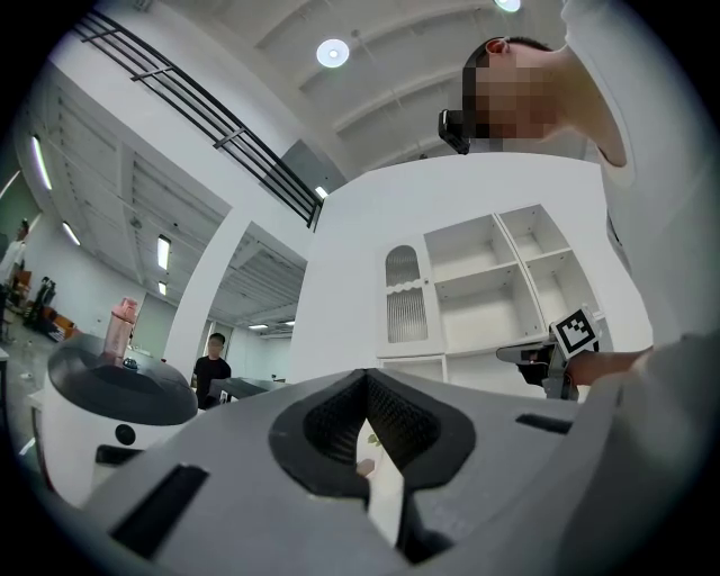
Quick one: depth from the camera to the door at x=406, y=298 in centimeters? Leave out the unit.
79.8
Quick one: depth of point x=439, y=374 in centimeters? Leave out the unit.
79.1
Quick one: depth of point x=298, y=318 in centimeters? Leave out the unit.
160.0
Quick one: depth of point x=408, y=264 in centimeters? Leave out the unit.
87.2
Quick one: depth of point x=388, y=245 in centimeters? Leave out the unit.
100.8
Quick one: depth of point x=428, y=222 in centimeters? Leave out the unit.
126.8
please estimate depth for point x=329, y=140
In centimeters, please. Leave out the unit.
326.6
